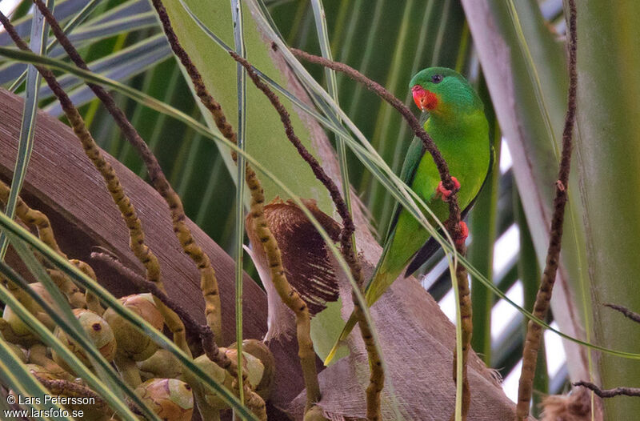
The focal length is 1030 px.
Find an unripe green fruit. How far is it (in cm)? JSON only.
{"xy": [226, 377], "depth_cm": 63.4}
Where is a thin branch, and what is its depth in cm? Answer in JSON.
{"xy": [189, 325], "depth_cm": 58.3}
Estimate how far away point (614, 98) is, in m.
0.782
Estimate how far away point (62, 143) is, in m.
0.769
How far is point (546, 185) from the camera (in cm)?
90.1
